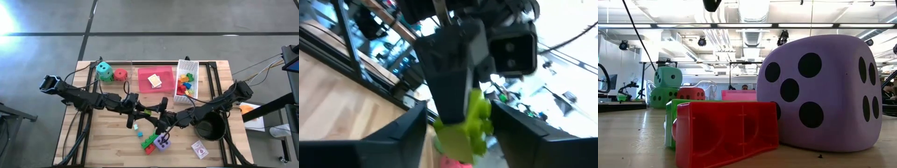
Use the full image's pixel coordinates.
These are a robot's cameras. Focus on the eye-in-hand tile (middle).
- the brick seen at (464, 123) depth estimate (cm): 8.0
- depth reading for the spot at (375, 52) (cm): 212.5
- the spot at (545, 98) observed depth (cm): 380.8
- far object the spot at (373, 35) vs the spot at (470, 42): spot at (373, 35)
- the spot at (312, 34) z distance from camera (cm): 45.0
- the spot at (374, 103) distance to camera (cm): 48.3
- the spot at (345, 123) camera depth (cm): 36.3
